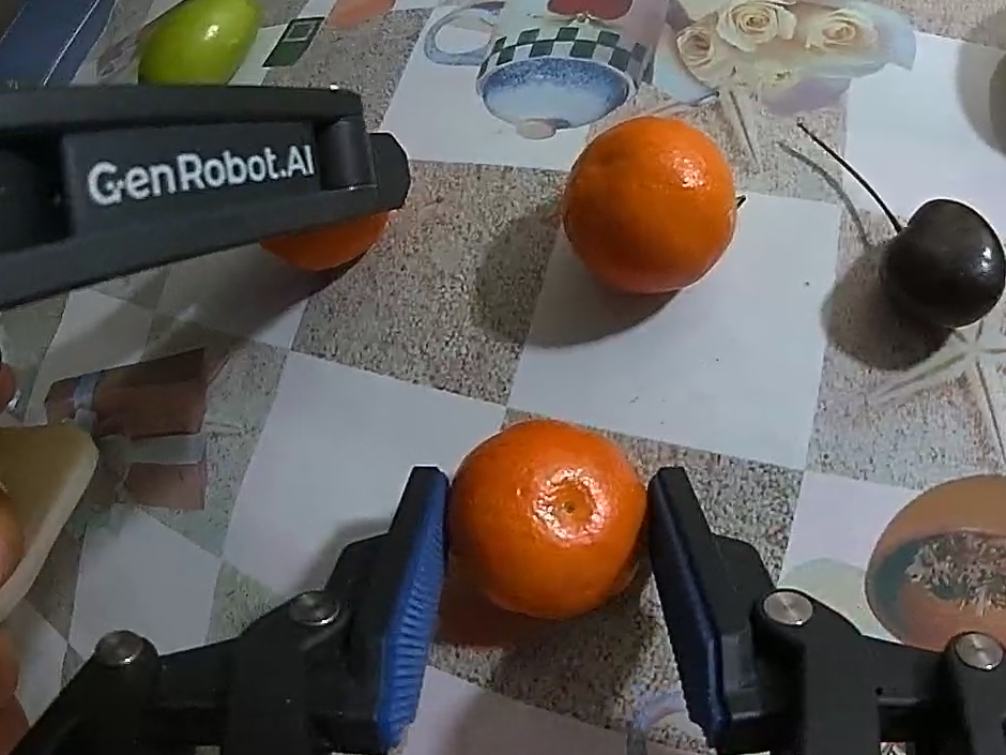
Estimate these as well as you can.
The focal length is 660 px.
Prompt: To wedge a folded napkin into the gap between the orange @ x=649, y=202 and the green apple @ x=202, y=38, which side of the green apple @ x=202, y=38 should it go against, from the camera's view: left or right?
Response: right

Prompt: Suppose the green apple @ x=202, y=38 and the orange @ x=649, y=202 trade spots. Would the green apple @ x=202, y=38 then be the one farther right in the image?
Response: yes

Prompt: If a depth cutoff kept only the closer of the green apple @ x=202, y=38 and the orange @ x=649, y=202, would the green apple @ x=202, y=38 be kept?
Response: no

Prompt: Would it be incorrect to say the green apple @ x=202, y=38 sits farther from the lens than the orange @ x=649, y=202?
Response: no

